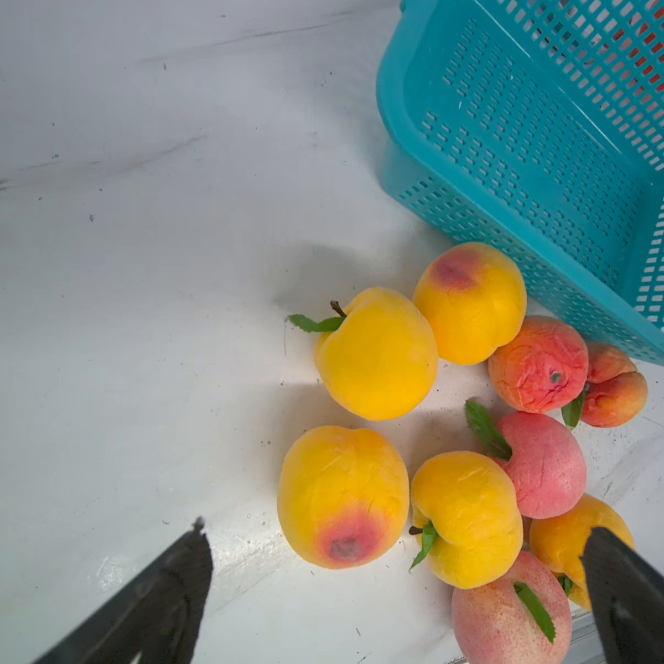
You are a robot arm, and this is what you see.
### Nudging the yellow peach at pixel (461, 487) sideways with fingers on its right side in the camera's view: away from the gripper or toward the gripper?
Toward the gripper

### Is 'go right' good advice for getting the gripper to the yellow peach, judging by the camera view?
Yes

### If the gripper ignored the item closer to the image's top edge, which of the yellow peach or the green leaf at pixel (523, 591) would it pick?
The green leaf

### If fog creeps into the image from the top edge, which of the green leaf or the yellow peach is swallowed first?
The yellow peach

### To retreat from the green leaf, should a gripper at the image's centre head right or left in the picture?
Left

